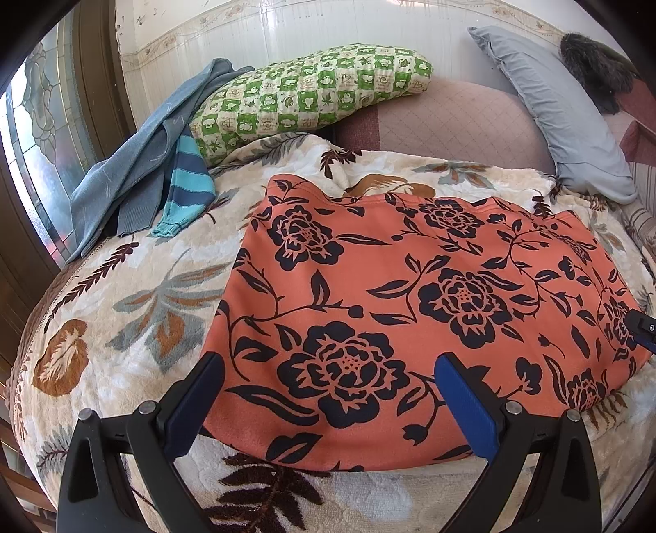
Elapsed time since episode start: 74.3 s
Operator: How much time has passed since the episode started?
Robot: 74.3 s
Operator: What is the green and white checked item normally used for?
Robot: It is a pillow, used to rest your head on.
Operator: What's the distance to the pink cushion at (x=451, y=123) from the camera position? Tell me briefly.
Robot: Looks like 0.424 m.
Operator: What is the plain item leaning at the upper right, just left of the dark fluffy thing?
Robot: A grey-blue pillow
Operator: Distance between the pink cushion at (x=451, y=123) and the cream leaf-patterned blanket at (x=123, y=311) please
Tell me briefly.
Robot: 0.670 m or so.
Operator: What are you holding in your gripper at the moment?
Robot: Nothing, the jaws are open
